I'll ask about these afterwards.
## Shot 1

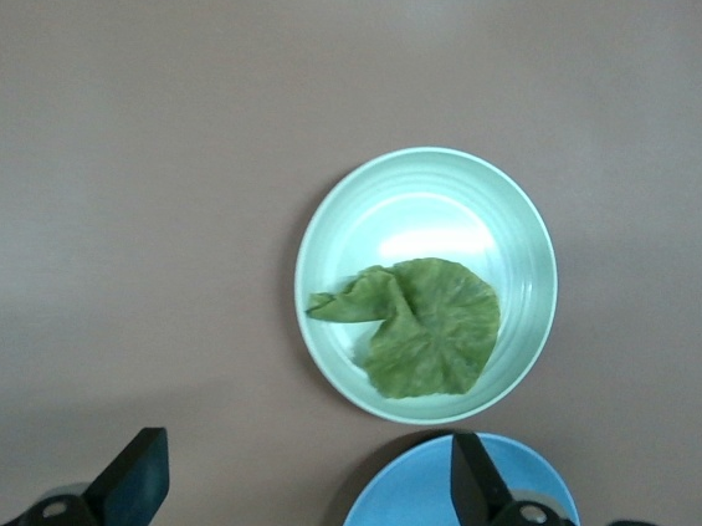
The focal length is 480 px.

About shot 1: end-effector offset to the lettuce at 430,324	right: 8 centimetres, up: 1 centimetre, forward: 19 centimetres
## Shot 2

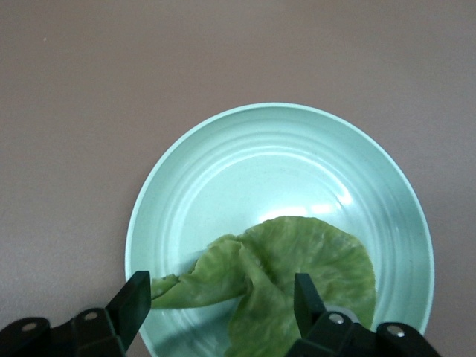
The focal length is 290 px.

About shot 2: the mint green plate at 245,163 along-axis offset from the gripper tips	5 centimetres
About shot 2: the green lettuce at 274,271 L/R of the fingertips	right
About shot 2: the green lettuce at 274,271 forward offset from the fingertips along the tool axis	2 centimetres
